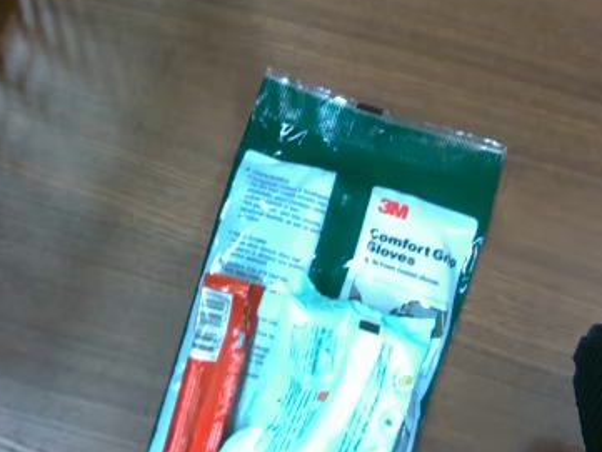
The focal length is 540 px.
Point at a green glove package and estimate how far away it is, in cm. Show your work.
Pixel: (354, 219)
Edges: (207, 258), (451, 332)
Apparent span = sqrt((451 - 207)**2 + (332 - 258)**2) = 255 px
Physical span ~ 13.6 cm
Distance from the camera = focal length * physical span / apparent span = 540 * 13.6 / 255 = 28.8 cm
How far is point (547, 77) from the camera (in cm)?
31.7
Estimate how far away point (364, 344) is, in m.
0.252
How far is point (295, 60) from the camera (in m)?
0.314
